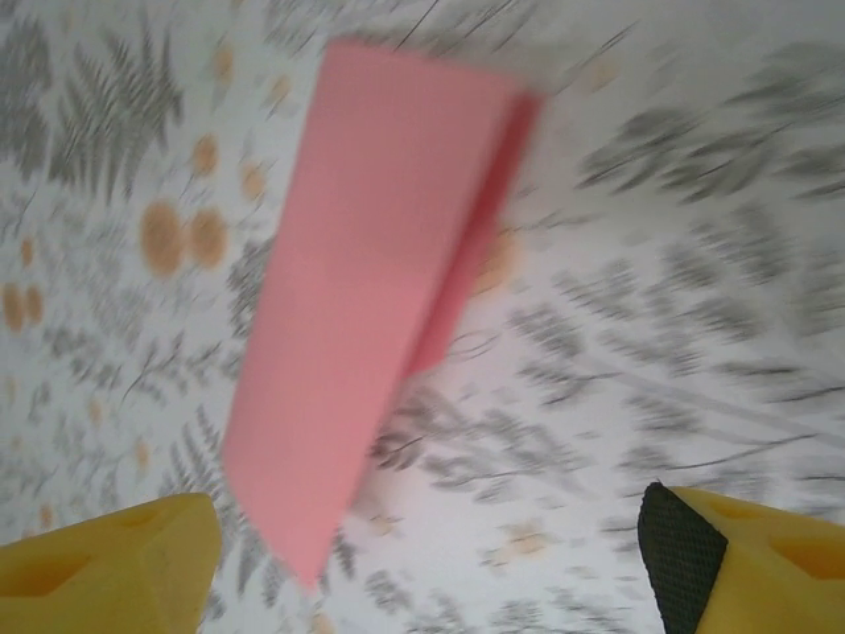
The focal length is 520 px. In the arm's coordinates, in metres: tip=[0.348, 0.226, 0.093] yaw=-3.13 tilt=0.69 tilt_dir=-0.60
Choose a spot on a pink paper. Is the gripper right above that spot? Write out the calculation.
Pink paper: at (415, 139)
Spot straight below the gripper: (575, 416)
Gap right in the image ≈ -0.047 m
Gap up in the image ≈ 0.088 m
Image right, in the arm's axes = (cos(yaw), sin(yaw)) = (cos(-3.13), sin(-3.13)) = (-1.000, -0.012)
Image up, in the arm's axes = (-sin(yaw), cos(yaw)) = (0.012, -1.000)
Move = gap right × image right + gap up × image up = -0.047 × (-1.000, -0.012) + 0.088 × (0.012, -1.000) = (0.048, -0.087) m
New position = tip + move = (0.348, 0.226) + (0.048, -0.087) = (0.396, 0.139) m
Length of the move = √(0.048² + (-0.087)²) = 0.099 m
Lined up (within 0.02 m)? 0.099 ≥ 0.02, so no
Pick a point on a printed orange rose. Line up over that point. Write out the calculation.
Printed orange rose: at (163, 245)
Spot straight below the gripper: (575, 416)
Gap right in the image ≈ -0.221 m
Gap up in the image ≈ 0.064 m
Image right, in the arm's axes = (cos(yaw), sin(yaw)) = (cos(-3.13), sin(-3.13)) = (-1.000, -0.012)
Image up, in the arm's axes = (-sin(yaw), cos(yaw)) = (0.012, -1.000)
Move = gap right × image right + gap up × image up = -0.221 × (-1.000, -0.012) + 0.064 × (0.012, -1.000) = (0.222, -0.061) m
New position = tip + move = (0.348, 0.226) + (0.222, -0.061) = (0.570, 0.165) m
Length of the move = √(0.222² + (-0.061)²) = 0.230 m
Lined up to begin with (within 0.02 m)? 0.230 ≥ 0.02, so no
